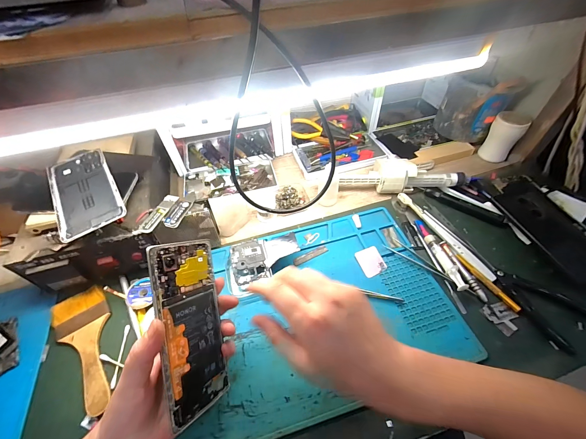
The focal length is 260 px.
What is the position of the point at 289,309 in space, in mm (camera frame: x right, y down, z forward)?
(-3, 74, 214)

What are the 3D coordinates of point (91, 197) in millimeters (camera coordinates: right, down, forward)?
(-260, -28, 337)

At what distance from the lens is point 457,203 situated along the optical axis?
0.440m

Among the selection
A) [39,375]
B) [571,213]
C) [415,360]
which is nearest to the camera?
[415,360]

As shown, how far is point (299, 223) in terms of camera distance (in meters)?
0.443

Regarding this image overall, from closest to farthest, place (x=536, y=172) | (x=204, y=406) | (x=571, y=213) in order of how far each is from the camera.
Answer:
(x=204, y=406), (x=571, y=213), (x=536, y=172)

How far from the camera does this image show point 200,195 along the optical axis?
494mm

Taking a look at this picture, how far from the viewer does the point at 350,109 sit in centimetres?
61.5

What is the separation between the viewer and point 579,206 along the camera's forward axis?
1.420 feet

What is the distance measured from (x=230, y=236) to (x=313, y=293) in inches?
9.72

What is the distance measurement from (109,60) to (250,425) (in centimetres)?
36.8

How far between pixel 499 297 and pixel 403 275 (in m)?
0.119

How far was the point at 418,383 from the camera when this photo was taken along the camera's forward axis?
208 millimetres

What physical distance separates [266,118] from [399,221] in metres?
0.307

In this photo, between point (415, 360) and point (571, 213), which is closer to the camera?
point (415, 360)

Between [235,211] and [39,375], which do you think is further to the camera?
[235,211]

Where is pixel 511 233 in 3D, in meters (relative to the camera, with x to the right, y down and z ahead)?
(0.349, 0.022, 0.417)

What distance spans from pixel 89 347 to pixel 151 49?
348mm

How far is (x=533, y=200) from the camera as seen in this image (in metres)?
0.433

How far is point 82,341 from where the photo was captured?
329 millimetres

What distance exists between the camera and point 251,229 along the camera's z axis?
1.461 ft

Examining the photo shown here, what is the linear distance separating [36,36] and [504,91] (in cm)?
61.9

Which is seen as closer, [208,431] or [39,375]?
[208,431]
